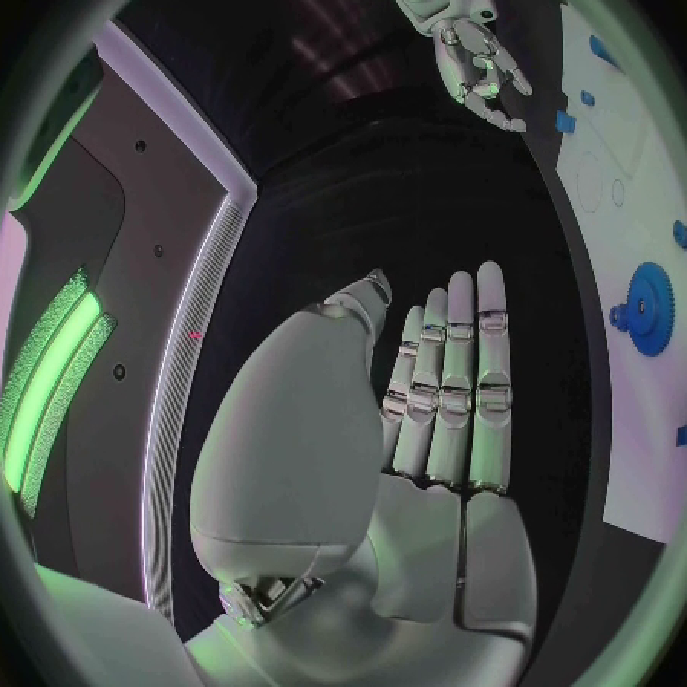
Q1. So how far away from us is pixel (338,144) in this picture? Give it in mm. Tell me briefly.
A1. 1068 mm from the camera.

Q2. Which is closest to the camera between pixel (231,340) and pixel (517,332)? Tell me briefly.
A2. Pixel (517,332) is the nearer one.

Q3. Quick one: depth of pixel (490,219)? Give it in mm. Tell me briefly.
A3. Roughly 551 mm.

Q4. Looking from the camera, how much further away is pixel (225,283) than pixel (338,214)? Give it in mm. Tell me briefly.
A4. Something like 439 mm.

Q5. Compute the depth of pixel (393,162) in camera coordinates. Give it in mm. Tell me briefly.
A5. I'd say 812 mm.

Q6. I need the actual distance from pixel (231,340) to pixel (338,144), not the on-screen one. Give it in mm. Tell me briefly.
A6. Approximately 1145 mm.

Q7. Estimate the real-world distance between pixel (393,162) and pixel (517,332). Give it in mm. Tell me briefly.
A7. Estimated: 784 mm.

